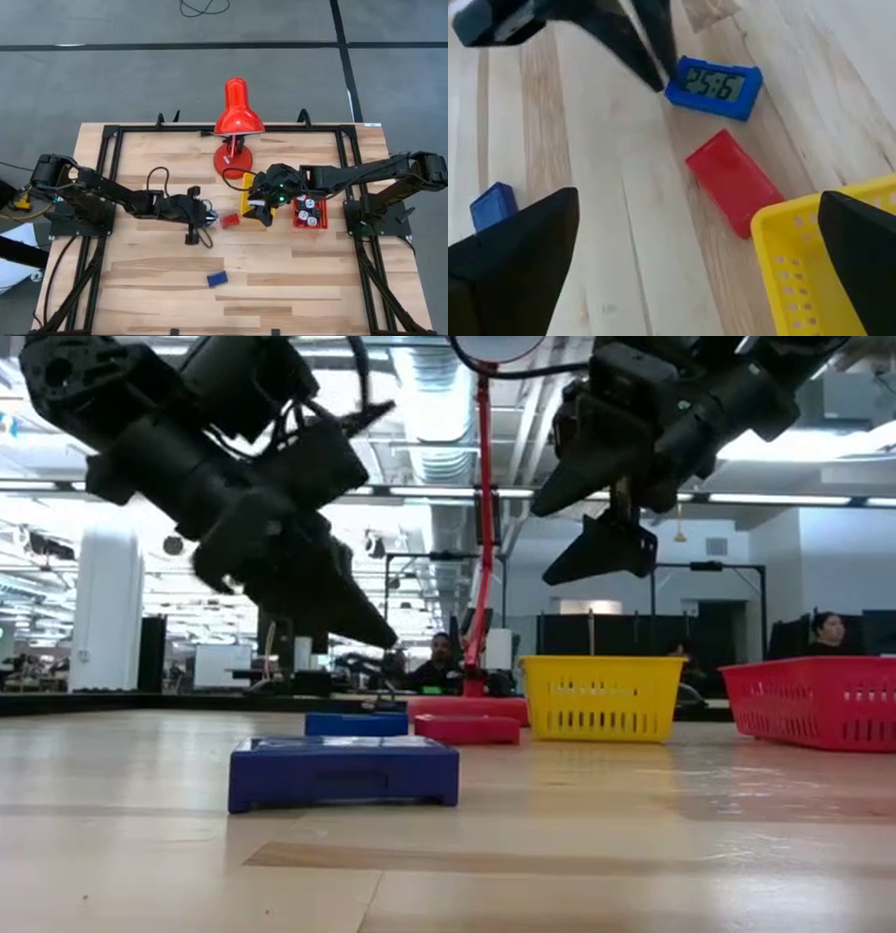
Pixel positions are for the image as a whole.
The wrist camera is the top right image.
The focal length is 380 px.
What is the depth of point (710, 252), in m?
0.235
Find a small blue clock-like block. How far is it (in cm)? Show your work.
Pixel: (714, 86)
Edge pixels: (707, 112), (718, 64)
Size in the image = sqrt((718 - 707)^2 + (112 - 64)^2) = 49 px
Real size ≈ 3.5 cm
Distance from the camera = focal length * real size / size in the image = 380 * 3.5 / 49 = 27.1 cm
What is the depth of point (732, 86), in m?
0.260
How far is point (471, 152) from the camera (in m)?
0.371
